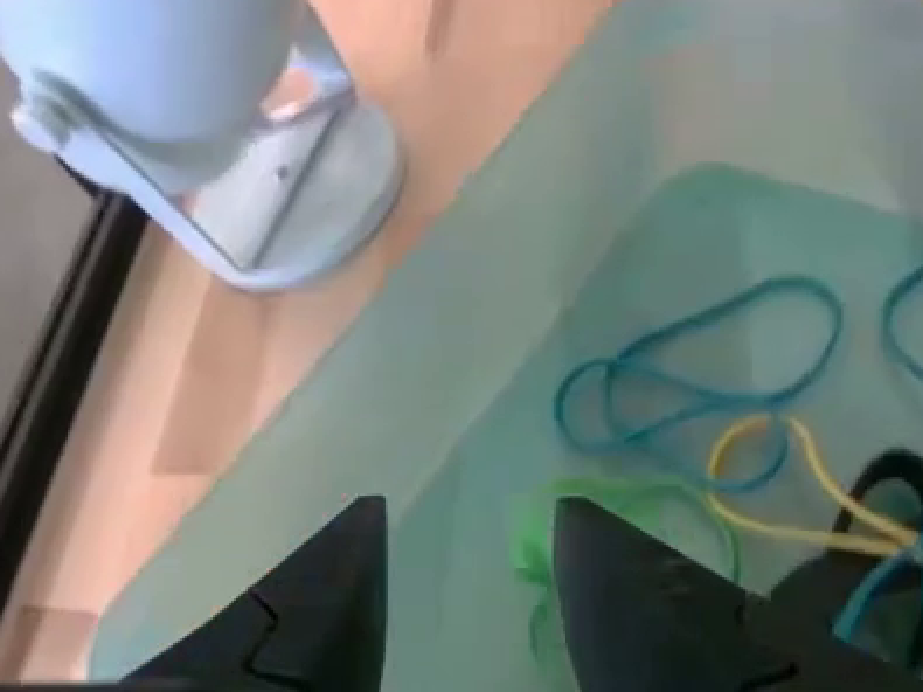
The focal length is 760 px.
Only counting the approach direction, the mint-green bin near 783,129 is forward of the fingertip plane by 17.2 cm.
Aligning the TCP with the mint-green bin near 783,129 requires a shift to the right.
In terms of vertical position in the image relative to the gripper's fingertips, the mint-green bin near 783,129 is further up.
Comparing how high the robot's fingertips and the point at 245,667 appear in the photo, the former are higher.
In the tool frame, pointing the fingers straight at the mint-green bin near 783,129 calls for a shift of 11.7 cm right and 5.4 cm up.
